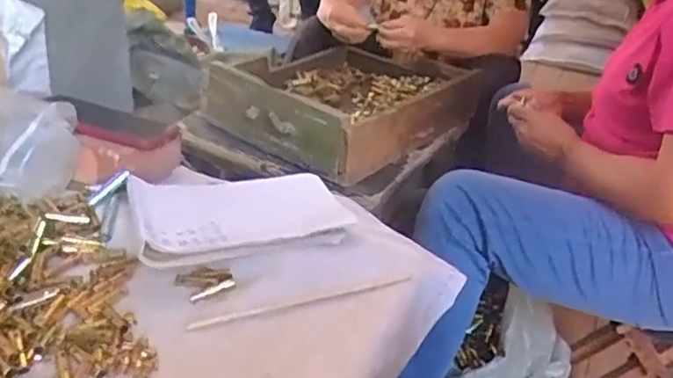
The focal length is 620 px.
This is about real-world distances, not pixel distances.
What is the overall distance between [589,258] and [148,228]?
629 millimetres

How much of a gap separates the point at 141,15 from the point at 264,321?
1.042 m

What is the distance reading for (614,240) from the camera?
34.09 inches

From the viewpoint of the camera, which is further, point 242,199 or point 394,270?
point 242,199

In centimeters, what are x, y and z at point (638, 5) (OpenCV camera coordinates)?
(122.9, -74.6, 250.5)

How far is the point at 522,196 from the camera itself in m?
0.907

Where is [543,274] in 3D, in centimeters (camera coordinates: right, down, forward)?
(30.5, 12.6, 90.6)

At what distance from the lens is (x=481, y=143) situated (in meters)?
1.347

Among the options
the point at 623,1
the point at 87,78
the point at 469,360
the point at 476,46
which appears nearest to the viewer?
the point at 87,78

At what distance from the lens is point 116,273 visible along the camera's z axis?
55.2 centimetres

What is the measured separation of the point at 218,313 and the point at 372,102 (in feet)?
2.583

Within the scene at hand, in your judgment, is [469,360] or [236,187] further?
[469,360]

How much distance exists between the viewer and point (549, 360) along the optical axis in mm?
1154

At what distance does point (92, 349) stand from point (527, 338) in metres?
0.852

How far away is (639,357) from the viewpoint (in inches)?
41.39

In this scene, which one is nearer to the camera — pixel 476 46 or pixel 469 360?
pixel 469 360

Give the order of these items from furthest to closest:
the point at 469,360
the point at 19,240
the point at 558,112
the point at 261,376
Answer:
1. the point at 469,360
2. the point at 558,112
3. the point at 19,240
4. the point at 261,376

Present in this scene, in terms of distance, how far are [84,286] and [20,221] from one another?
103mm

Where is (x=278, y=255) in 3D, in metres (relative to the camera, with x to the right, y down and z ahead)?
(-0.052, 0.060, 0.552)

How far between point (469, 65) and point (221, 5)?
1.734 m

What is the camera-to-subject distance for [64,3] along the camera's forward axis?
2.692 feet

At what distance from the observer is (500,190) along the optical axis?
906 millimetres

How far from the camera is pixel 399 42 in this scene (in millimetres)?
1245
